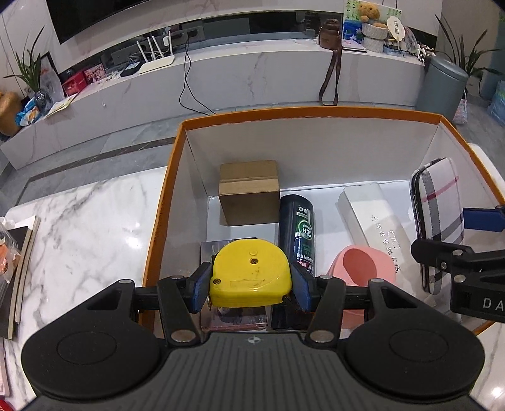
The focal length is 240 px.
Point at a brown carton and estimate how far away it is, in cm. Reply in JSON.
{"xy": [249, 197], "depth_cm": 22.0}
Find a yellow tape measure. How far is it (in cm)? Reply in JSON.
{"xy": [251, 274], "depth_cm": 13.6}
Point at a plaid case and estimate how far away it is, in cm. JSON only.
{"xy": [437, 207], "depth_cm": 12.8}
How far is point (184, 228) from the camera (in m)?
0.19
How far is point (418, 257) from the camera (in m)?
0.13
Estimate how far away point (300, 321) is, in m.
0.16
